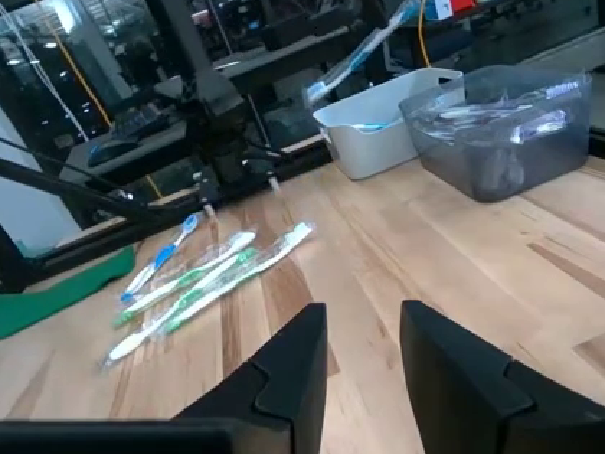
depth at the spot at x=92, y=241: 77 cm
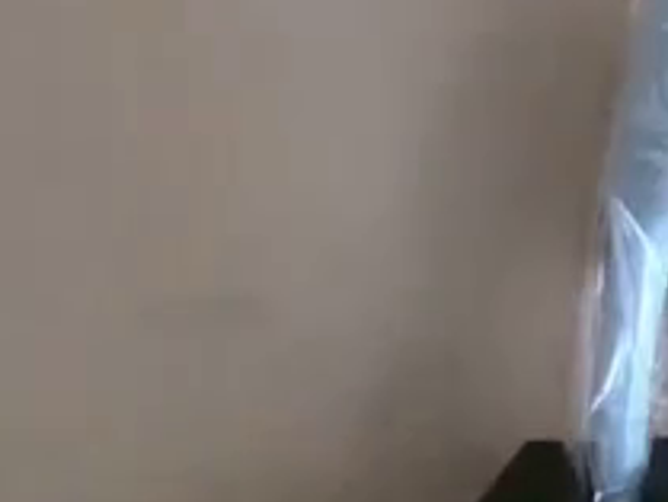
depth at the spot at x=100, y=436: 10 cm
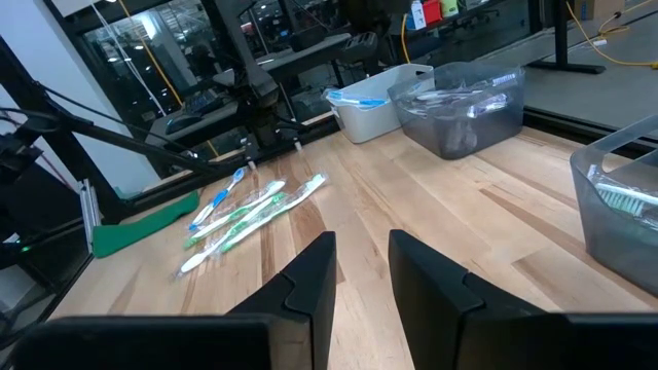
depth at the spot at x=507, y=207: 34 cm
